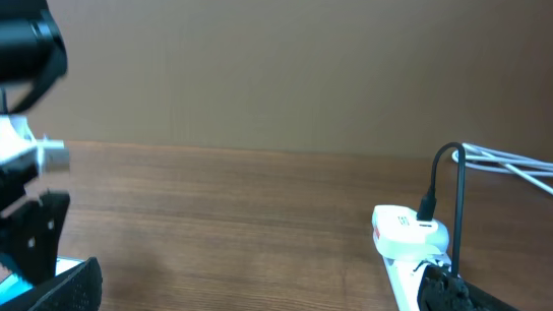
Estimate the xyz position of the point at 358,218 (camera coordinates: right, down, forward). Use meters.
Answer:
(0.111, 0.085, 0.452)

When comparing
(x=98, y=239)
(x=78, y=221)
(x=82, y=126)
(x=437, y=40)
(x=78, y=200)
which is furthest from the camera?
(x=82, y=126)

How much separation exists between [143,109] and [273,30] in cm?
28.5

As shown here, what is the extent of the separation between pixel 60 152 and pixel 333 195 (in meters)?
0.359

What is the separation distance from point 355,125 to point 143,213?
398mm

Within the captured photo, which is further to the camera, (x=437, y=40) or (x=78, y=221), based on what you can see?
(x=437, y=40)

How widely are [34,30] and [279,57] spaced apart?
0.398 m

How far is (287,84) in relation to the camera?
59.4 centimetres

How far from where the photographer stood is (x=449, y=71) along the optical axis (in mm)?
575

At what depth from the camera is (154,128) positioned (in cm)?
63.8

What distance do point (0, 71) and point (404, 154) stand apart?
612mm

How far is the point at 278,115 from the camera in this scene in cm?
61.8

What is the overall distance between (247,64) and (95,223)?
35.0 centimetres

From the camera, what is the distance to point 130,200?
1.522ft

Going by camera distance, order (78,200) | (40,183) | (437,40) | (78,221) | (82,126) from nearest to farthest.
1. (78,221)
2. (78,200)
3. (40,183)
4. (437,40)
5. (82,126)

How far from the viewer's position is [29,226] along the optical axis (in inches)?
8.75

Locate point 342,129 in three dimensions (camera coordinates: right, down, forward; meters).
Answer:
(0.122, -0.048, 0.626)

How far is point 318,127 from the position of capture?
2.053ft

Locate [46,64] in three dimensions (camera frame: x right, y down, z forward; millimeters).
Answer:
(-171, -68, 235)

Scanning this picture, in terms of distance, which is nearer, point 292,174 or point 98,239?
point 98,239

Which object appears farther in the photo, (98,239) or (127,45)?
(127,45)

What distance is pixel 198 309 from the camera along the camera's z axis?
30.4 centimetres

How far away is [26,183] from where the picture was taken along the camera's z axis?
24.1 cm
